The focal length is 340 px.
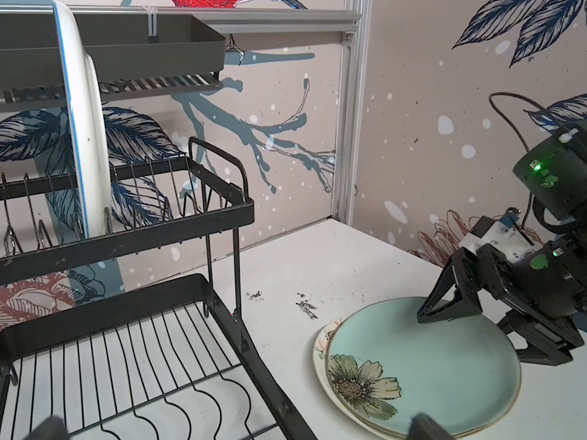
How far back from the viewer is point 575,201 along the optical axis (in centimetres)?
33.9

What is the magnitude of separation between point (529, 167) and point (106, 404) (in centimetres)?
49.6

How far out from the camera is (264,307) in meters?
0.571

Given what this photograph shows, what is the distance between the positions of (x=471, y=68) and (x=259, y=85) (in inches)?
14.39

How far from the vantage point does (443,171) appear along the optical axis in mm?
727

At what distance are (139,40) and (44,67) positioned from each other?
187 millimetres

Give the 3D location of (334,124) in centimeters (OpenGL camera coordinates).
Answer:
(8.8, 21.1, -86.0)

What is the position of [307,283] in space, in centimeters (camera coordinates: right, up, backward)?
(2.0, -10.9, -64.3)

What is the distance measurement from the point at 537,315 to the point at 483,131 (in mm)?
386

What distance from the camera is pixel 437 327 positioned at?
489 mm

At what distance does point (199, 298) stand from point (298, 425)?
10.42 inches

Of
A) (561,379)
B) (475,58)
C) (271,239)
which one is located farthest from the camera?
(271,239)

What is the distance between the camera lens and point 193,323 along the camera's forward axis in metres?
0.502

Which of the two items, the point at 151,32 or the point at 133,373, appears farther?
the point at 151,32

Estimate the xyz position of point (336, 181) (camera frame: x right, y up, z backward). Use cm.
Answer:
(9.9, 8.9, -91.7)

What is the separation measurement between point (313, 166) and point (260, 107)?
205mm

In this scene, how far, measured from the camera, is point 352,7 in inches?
30.06

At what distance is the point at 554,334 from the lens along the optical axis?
0.365 m

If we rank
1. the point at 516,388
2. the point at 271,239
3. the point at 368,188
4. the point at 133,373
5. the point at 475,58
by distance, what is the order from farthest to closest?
the point at 368,188 > the point at 271,239 > the point at 475,58 > the point at 133,373 > the point at 516,388

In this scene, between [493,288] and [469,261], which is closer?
[493,288]

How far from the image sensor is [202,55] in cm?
43.9

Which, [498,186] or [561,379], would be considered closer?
[561,379]

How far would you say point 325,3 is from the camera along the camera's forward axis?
0.739m
